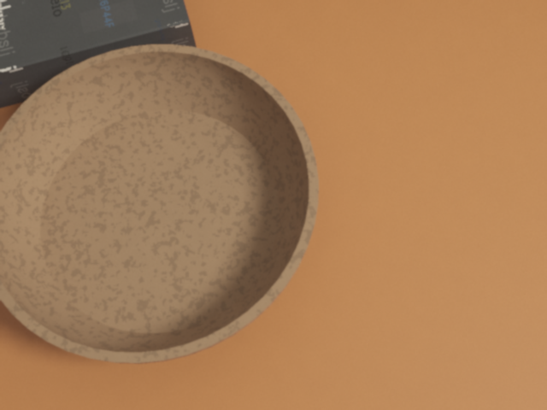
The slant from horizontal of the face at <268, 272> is 54 degrees.
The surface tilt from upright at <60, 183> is 90 degrees.
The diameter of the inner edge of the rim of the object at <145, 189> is 4.9 in.
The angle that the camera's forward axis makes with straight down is 23 degrees.
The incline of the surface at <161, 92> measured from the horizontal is 55 degrees.
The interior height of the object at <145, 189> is 1.0 in.
